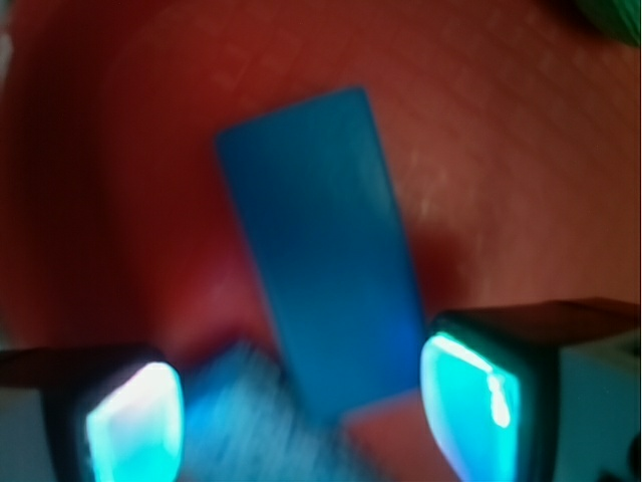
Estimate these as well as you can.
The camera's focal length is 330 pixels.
Tell me the distance from the camera to the spot at pixel (463, 203). Answer in cm. Roughly is fine. Leave out the unit.

8

What distance separates the spot at pixel (315, 233) from the camera? Answer in cm. Roughly is fine. Leave out the unit.

7

In this picture, how far from the camera is the spot at pixel (176, 263)? Answer in cm. Roughly is fine. Leave out the unit.

7

From where this photo was taken, how far away is the spot at pixel (166, 148)? Answer in cm. Roughly is fine. Leave out the unit.

7

